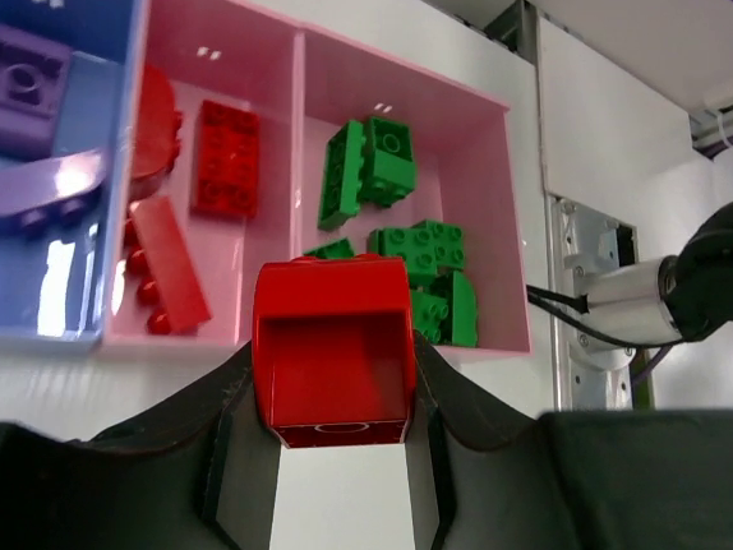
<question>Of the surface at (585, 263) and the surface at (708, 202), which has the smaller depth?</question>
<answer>the surface at (585, 263)</answer>
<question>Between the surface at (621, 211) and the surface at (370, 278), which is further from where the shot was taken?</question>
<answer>the surface at (621, 211)</answer>
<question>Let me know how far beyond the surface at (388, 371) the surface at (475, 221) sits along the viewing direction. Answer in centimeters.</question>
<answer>approx. 22.7 centimetres</answer>
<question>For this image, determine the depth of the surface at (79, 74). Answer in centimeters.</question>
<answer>approx. 26.0 centimetres</answer>
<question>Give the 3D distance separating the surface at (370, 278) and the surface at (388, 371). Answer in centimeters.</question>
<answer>approx. 2.2 centimetres</answer>
